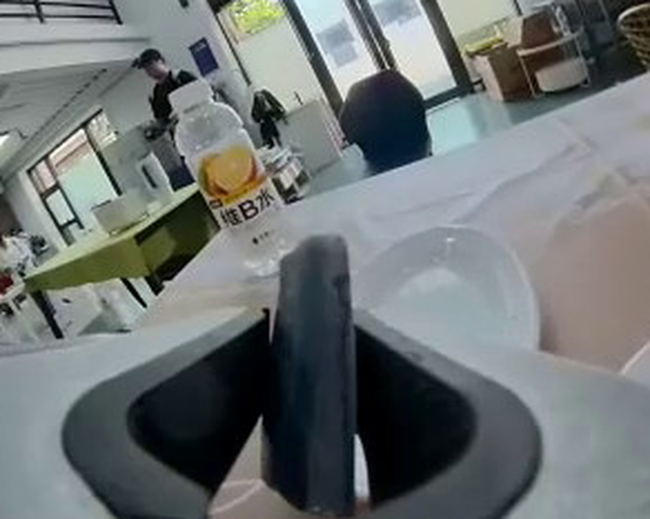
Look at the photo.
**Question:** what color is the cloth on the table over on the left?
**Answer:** It's green.

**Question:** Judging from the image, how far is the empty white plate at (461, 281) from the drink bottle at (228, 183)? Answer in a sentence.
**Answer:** The vector from the empty white plate at (461, 281) to the drink bottle at (228, 183) has a length of 0.20 metres.

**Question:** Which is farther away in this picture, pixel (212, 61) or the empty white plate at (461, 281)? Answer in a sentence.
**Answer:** Comparing the empty white plate at (461, 281) and pixel (212, 61), the more distant object is pixel (212, 61).

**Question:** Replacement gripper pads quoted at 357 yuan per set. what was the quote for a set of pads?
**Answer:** 357 yuan

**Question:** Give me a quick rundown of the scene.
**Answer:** Wrist view over a table with a pale cover, with dark gripper fingers in the foreground and a clear bottle and white dish beyond them. Behind that is a bright room with large windows, another table on the left and a person in dark clothing in the background.

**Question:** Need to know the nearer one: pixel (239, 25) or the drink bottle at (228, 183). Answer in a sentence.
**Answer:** Weighing pixel (239, 25) against the drink bottle at (228, 183) for camera distance, the nearer is the drink bottle at (228, 183).

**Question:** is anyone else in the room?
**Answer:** Yes, in the background.

